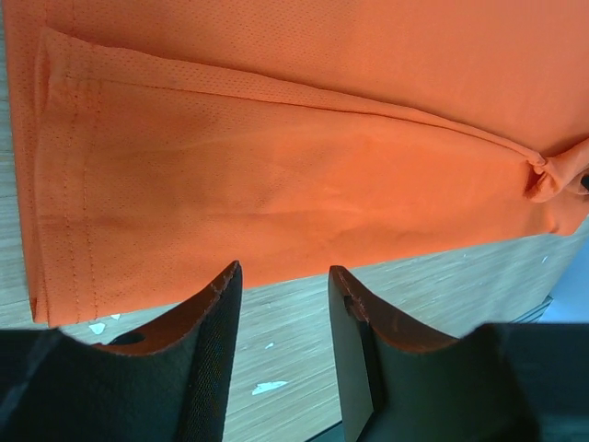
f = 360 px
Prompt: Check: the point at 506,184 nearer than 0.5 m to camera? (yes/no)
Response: yes

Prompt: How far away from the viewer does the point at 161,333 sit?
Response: Estimated at 0.075 m.

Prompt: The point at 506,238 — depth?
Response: Somewhere near 0.388 m.

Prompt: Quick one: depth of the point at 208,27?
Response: It's 0.133 m away.

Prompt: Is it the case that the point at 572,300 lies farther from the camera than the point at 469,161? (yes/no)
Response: yes

